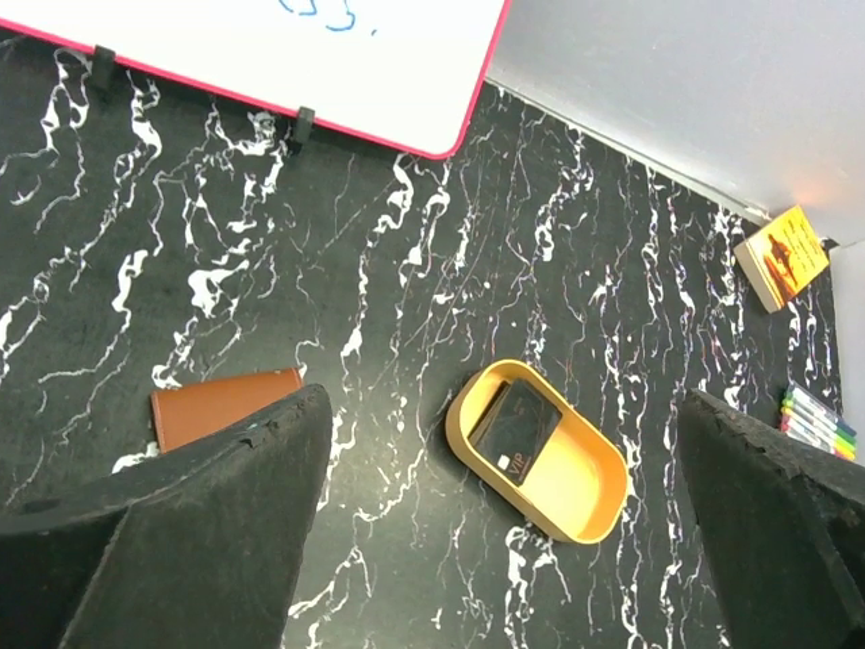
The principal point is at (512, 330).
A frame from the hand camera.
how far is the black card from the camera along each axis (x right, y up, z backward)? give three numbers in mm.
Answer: [0, -94, -539]
